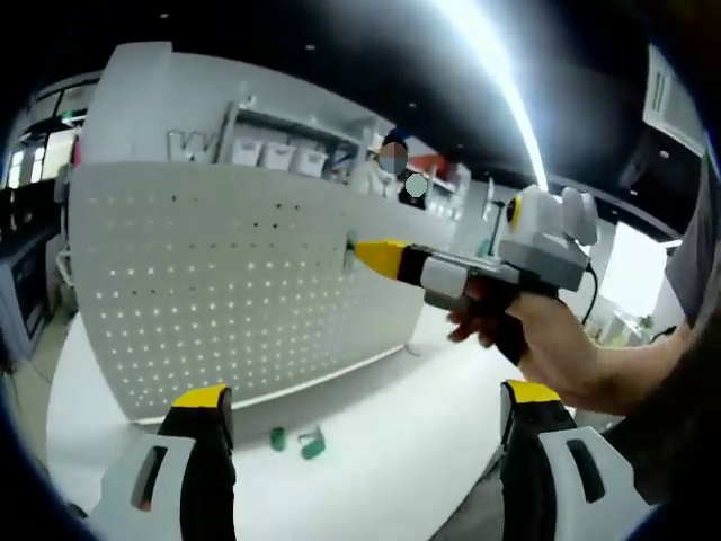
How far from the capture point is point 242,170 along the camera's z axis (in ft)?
0.735

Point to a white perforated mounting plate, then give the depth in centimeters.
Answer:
[225, 281], 25.8 centimeters

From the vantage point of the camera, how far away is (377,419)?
39.0cm

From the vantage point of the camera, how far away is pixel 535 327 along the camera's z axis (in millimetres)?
129

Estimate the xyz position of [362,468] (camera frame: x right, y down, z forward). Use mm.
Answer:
(-3, 296, 281)

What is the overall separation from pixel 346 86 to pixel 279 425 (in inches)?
135.97

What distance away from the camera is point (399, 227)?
450mm

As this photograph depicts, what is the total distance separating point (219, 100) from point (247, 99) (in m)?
0.663

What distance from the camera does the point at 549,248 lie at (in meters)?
0.122

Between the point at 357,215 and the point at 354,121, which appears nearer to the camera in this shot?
the point at 357,215

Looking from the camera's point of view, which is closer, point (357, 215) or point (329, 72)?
point (357, 215)

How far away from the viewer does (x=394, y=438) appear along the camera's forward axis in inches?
13.80

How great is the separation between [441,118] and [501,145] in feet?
3.882

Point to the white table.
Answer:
(394, 451)

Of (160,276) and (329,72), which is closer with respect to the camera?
(160,276)

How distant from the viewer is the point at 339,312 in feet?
1.383

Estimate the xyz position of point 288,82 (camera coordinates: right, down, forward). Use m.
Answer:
(-0.909, -2.333, 2.093)

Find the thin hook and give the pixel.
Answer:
(349, 250)

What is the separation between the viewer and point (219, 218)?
0.226 metres

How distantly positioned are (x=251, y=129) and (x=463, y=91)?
2.507 metres
